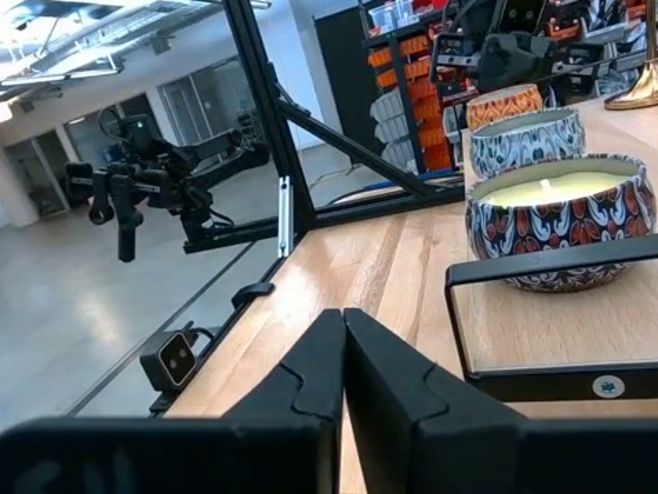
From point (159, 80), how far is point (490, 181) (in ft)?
19.944

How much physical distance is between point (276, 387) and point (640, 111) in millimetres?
418

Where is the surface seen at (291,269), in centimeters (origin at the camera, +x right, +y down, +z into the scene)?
(-5.8, 3.5, 68.5)

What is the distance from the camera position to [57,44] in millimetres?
5152

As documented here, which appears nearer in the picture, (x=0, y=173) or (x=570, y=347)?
(x=570, y=347)

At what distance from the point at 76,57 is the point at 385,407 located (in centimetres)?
655.1

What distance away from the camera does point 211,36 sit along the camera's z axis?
5402mm

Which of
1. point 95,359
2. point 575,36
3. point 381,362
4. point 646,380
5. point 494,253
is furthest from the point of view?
point 95,359

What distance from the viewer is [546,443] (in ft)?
0.115

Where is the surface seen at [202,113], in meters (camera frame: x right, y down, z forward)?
(-1.630, -1.704, 5.592)

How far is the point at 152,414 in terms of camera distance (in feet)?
1.395

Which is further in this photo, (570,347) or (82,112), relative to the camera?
(82,112)

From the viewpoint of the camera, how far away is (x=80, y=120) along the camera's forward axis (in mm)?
5467

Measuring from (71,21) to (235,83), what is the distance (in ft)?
6.789

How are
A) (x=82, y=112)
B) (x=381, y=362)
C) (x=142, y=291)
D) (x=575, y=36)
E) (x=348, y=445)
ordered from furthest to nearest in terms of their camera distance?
(x=82, y=112), (x=142, y=291), (x=575, y=36), (x=348, y=445), (x=381, y=362)

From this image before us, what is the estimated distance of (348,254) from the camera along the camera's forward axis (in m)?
0.673

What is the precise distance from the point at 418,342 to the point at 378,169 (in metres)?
0.415

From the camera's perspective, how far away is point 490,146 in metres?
0.267

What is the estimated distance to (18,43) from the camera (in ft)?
16.399

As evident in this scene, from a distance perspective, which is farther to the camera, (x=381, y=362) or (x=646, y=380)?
(x=646, y=380)

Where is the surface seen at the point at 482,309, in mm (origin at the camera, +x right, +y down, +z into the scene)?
(56, 23, 168)

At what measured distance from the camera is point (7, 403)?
98.26 inches

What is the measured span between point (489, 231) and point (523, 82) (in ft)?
1.215
